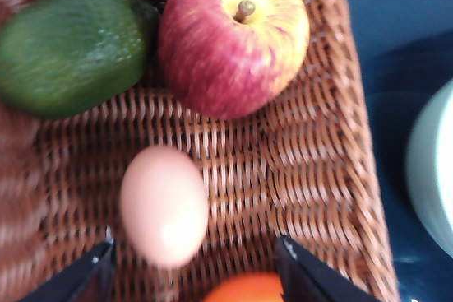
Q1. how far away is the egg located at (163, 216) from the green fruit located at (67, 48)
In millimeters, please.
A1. around 85 millimeters

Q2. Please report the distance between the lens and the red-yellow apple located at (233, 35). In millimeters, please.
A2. around 155 millimeters

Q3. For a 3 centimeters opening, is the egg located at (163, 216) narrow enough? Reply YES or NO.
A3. NO

